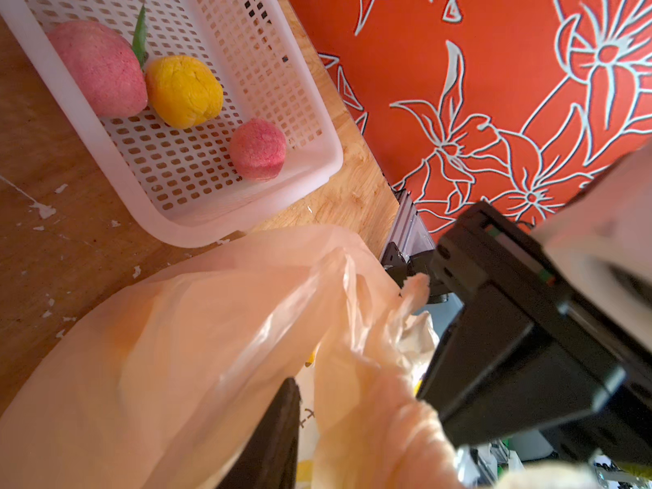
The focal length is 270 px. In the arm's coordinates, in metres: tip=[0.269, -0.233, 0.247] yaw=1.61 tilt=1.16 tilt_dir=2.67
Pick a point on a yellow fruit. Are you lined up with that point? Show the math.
Yellow fruit: at (184, 91)
Where the gripper would land, going straight down: (137, 386)
Gap right in the picture: about -0.047 m (measured in the arm's xy plane; from this camera angle, the point appears right of the landing spot)
Gap up in the picture: about 0.237 m
Picture right, in the arm's axes = (cos(yaw), sin(yaw)) = (cos(1.61), sin(1.61)) = (-0.039, 0.999)
Picture up, in the arm's axes = (-sin(yaw), cos(yaw)) = (-0.999, -0.039)
Move = gap right * picture right + gap up * picture up = -0.047 * (-0.039, 0.999) + 0.237 * (-0.999, -0.039) = (-0.235, -0.056) m
New position = tip + move = (0.269, -0.233) + (-0.235, -0.056) = (0.034, -0.289) m
Distance to move = sqrt((-0.235)^2 + (-0.056)^2) = 0.242 m
Lined up (within 0.02 m)? 0.242 >= 0.02, so no
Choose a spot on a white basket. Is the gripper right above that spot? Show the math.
White basket: at (71, 118)
Where the gripper would land, going straight down: (137, 386)
Gap right in the picture: about -0.099 m
Gap up in the picture: about 0.131 m
Picture right, in the arm's axes = (cos(yaw), sin(yaw)) = (cos(1.61), sin(1.61)) = (-0.039, 0.999)
Picture up, in the arm's axes = (-sin(yaw), cos(yaw)) = (-0.999, -0.039)
Move = gap right * picture right + gap up * picture up = -0.099 * (-0.039, 0.999) + 0.131 * (-0.999, -0.039) = (-0.127, -0.104) m
New position = tip + move = (0.269, -0.233) + (-0.127, -0.104) = (0.142, -0.337) m
Distance to move = sqrt((-0.127)^2 + (-0.104)^2) = 0.164 m
Lined up (within 0.02 m)? 0.164 >= 0.02, so no
